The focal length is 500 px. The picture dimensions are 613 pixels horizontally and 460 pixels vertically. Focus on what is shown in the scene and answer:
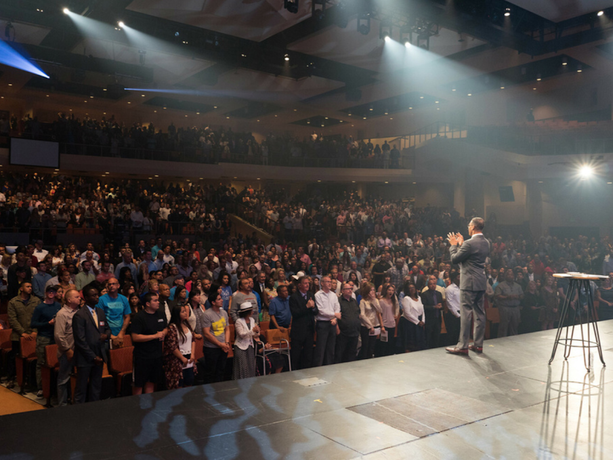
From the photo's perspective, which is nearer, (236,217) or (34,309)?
(34,309)

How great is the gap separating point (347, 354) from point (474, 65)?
581 inches

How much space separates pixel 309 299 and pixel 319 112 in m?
19.5

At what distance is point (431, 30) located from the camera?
13.0m

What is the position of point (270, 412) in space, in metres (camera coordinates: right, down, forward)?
(-0.25, 1.29, 3.55)

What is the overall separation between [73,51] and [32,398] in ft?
46.7

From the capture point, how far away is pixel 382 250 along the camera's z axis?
15324 millimetres

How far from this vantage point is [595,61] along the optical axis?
17.7 meters

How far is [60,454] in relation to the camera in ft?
9.22

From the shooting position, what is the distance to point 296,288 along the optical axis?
6499mm

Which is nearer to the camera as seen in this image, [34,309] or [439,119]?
[34,309]

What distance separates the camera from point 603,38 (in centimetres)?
1492

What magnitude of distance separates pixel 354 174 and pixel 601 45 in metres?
9.91

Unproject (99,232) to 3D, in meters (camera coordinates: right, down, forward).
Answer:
(-5.98, 0.08, 14.39)

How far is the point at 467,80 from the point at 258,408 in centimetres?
1857

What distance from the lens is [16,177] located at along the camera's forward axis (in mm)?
18534

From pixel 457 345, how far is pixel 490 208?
17479mm

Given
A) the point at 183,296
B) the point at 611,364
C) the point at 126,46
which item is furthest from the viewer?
the point at 126,46

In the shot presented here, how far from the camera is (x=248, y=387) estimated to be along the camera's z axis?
4.10 metres

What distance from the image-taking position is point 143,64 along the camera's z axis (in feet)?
50.7

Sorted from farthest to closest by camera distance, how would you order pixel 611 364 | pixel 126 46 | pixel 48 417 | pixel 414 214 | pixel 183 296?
pixel 414 214 → pixel 126 46 → pixel 183 296 → pixel 611 364 → pixel 48 417

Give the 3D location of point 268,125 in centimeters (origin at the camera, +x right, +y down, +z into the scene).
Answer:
(-214, -588, 2829)

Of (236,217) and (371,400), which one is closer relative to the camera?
(371,400)
